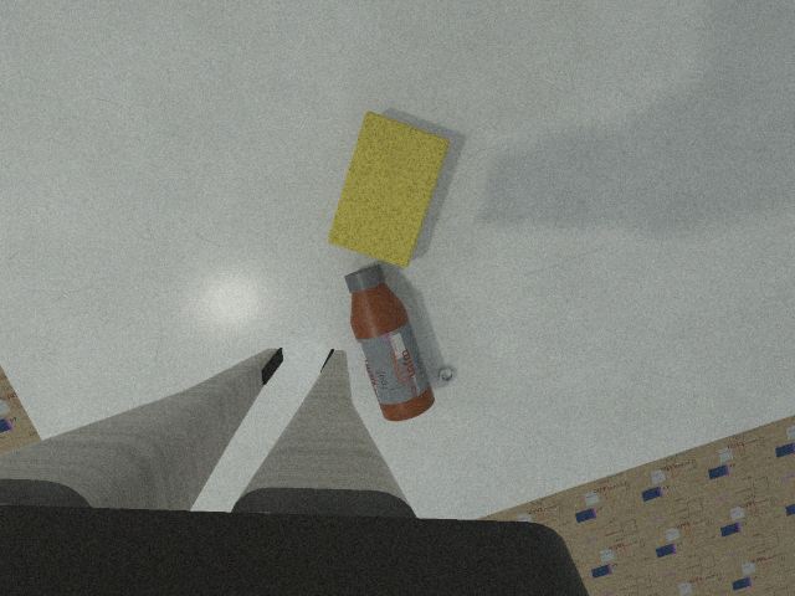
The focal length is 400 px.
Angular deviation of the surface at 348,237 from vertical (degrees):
90
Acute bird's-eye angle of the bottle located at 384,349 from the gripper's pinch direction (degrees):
71
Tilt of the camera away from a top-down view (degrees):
10
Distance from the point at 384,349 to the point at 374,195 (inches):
4.5
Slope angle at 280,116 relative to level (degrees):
0
